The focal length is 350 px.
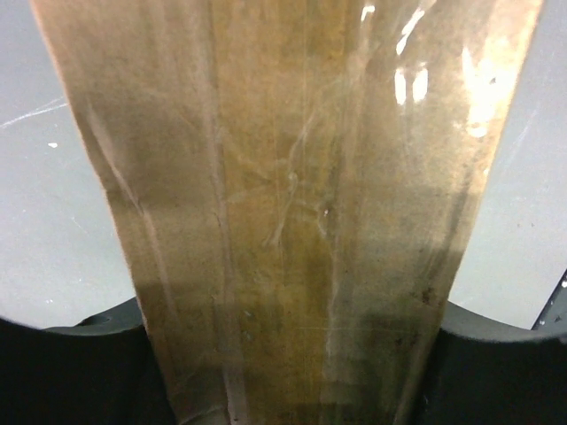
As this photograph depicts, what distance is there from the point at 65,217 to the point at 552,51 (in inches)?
14.50

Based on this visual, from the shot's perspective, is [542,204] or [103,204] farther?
[103,204]

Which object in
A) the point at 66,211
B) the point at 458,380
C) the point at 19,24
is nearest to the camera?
the point at 458,380

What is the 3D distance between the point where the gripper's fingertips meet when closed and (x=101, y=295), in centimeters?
27.2

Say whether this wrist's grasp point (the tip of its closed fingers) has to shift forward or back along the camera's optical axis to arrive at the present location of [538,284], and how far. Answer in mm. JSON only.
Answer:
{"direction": "forward", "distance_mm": 130}

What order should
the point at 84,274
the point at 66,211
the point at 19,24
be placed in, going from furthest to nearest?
the point at 84,274 > the point at 66,211 > the point at 19,24

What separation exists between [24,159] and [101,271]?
0.377 feet

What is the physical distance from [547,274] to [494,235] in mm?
60

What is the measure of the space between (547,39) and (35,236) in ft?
1.340

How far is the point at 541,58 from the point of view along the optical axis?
0.198 m

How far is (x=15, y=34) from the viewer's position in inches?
8.67

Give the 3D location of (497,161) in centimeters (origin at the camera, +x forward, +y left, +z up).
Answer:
(23.1, -14.1, 3.5)

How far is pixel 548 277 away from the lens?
27.4 cm

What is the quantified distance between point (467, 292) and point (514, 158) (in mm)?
121

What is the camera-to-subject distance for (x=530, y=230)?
0.837 ft

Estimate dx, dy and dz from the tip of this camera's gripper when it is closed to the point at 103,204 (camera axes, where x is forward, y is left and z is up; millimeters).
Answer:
(133, 152, 27)

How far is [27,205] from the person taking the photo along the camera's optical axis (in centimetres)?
29.1

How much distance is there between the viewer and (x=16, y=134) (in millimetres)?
257

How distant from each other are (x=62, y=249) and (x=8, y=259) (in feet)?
0.211

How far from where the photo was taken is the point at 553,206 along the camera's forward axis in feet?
0.798

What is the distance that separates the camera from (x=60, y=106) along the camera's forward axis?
0.242 meters

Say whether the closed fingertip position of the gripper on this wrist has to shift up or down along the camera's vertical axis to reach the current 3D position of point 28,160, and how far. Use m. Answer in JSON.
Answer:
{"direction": "up", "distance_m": 0.060}

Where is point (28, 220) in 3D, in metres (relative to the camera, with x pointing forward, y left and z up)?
(0.299, 0.227, -0.006)

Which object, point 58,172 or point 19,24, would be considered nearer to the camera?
point 19,24

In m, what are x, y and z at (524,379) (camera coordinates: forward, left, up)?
(0.031, -0.022, -0.015)

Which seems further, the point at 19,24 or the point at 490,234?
the point at 490,234

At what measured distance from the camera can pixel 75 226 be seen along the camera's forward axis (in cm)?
29.7
